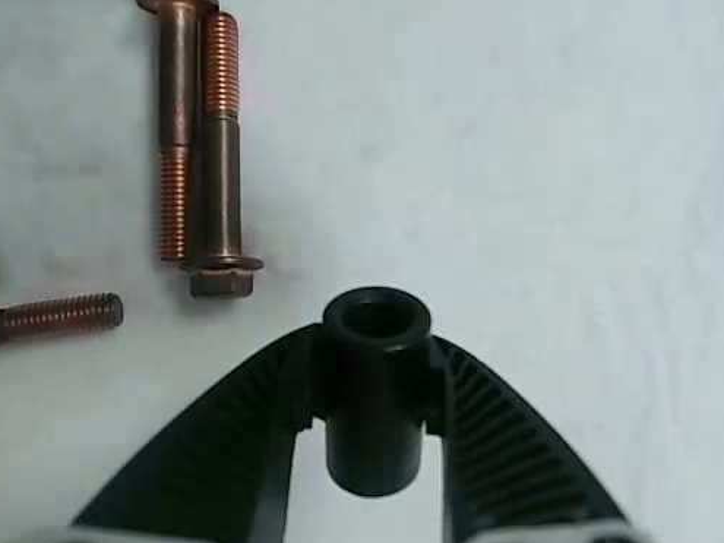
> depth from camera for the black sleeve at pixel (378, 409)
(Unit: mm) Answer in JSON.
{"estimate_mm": 122}
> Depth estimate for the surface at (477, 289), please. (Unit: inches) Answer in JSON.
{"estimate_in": 7}
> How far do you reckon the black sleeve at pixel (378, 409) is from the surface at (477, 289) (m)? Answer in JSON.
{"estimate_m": 0.06}
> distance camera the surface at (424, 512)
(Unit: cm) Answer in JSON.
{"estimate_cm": 17}
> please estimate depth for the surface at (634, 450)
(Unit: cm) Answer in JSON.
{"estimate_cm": 17}
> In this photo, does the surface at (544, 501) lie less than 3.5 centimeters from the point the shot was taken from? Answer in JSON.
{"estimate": false}
